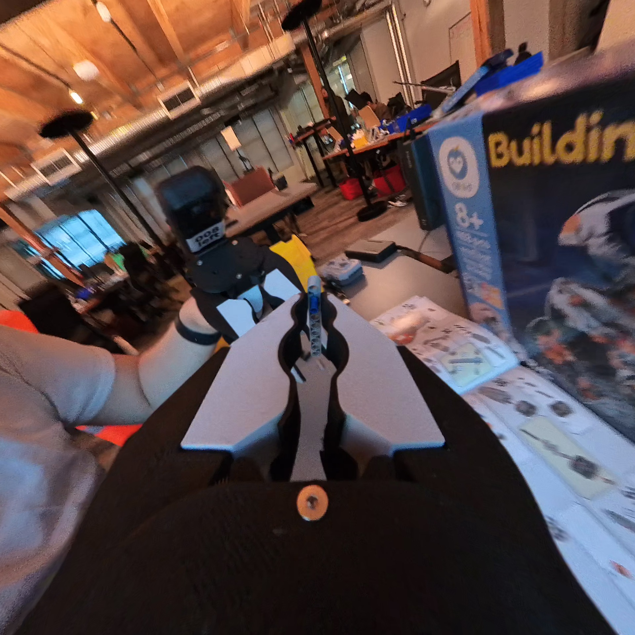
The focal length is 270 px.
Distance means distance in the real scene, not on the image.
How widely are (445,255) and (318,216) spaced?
4389 mm

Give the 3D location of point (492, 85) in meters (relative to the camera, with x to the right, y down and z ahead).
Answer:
(1.069, -1.417, 1.630)

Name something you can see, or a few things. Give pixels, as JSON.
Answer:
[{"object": "long grey perforated plastic beam", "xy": [314, 321]}]

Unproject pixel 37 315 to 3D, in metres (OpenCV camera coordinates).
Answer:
(-1.972, -0.015, 1.877)

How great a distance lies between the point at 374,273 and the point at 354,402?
49.7 centimetres

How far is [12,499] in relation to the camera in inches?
10.57

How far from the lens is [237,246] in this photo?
26.9 cm

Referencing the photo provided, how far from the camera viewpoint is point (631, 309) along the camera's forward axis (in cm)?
13.6

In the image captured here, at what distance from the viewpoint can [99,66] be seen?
157.58 inches

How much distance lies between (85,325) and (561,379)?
3.074 m

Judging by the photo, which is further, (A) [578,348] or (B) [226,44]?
(B) [226,44]

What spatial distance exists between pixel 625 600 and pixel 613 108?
239 mm

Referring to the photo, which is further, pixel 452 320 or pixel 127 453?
pixel 452 320

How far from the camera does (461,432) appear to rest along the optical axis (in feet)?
0.219

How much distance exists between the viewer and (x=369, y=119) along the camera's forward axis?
9.885 ft

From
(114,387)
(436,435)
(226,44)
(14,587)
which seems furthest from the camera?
(226,44)

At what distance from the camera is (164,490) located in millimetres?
56

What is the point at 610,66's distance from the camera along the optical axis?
10.8 centimetres
